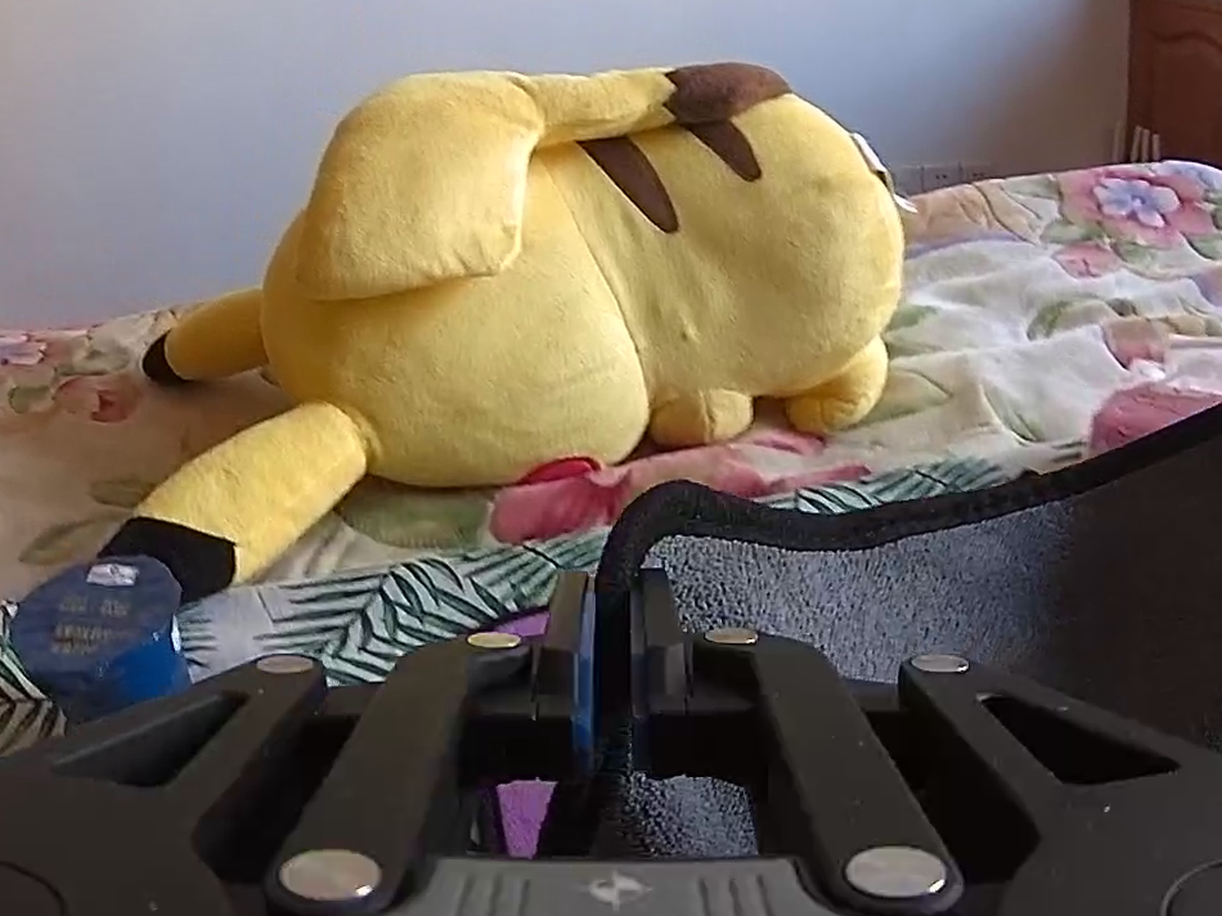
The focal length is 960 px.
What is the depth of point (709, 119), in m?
0.53
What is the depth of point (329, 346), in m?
0.47
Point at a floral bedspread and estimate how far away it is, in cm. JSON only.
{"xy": [1072, 313], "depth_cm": 69.0}
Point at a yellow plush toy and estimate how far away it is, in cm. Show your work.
Pixel: (521, 273)
Opposite edges: (422, 76), (526, 474)
Size in pixels = sqrt((526 - 422)^2 + (474 - 76)^2) = 411 px
Real size ≈ 21.9 cm
Depth = focal length * real size / size in pixels = 960 * 21.9 / 411 = 51.2 cm
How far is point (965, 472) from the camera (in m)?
0.47
